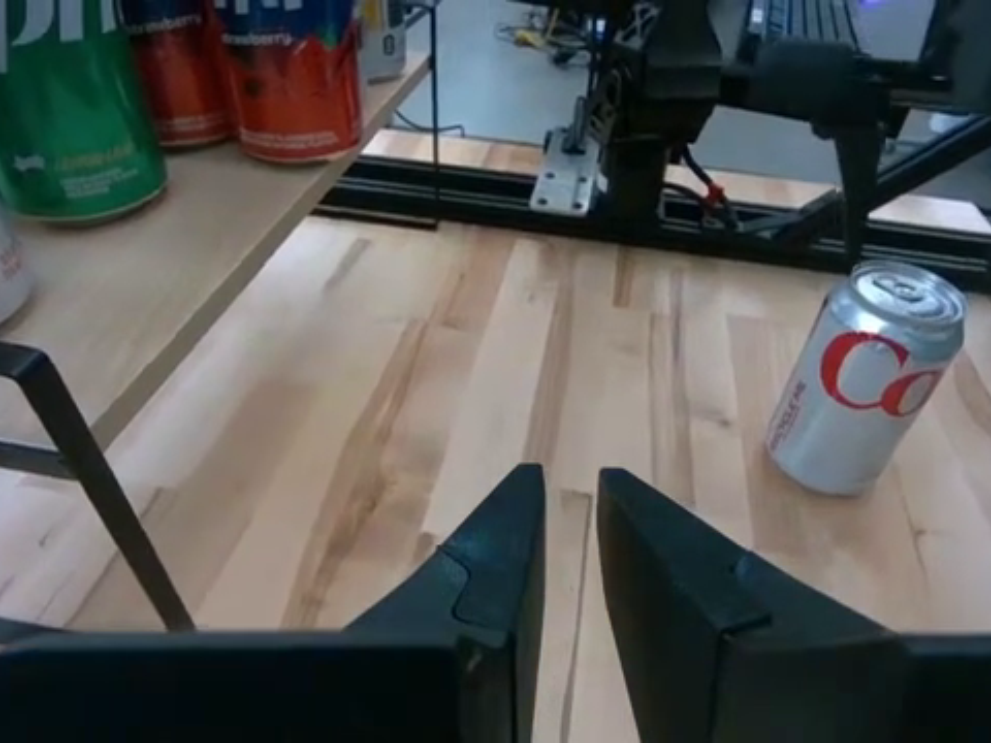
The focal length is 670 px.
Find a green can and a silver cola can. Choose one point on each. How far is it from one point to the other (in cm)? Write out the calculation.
Green can: at (32, 54), depth ≈ 23.2 cm
Silver cola can: at (884, 343), depth ≈ 31.3 cm
Offset in the image plane ≈ 35.7 cm
Depth offset = 31.3 - 23.2 = 8.1 cm
Straight-line distance = sqrt(offset in the image plane^2 + depth offset^2) = sqrt(35.7^2 + 8.1^2) = 36.6 cm
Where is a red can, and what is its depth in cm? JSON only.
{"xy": [172, 38], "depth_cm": 30.3}
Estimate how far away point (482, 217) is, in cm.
58.8
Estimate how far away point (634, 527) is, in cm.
8.3
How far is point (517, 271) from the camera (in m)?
0.540
